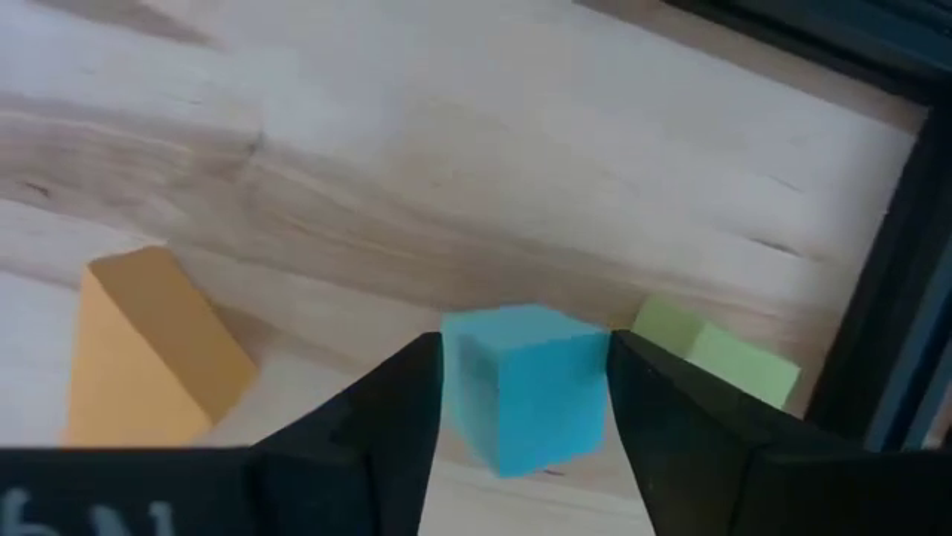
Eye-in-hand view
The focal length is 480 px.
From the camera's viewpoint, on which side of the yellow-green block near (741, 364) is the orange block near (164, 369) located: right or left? Left.
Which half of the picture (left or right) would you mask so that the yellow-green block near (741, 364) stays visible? Left.
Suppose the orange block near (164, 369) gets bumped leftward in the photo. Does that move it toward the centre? No.
